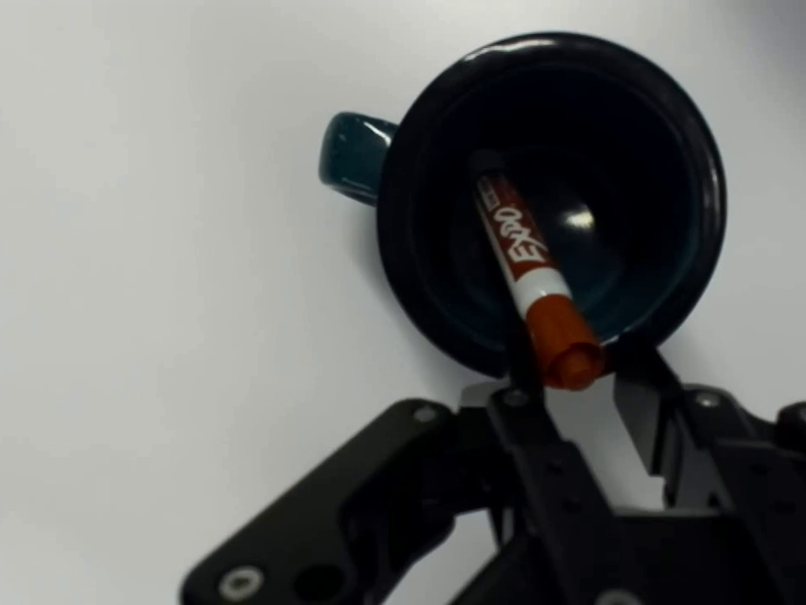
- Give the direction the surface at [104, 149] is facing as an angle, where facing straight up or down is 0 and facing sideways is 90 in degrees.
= 0
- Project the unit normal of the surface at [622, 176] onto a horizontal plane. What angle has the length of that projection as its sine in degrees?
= 84
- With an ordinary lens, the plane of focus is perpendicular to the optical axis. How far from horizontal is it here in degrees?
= 10
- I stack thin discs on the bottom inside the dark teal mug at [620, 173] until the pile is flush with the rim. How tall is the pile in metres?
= 0.078
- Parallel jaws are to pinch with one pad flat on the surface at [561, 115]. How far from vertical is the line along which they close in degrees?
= 83
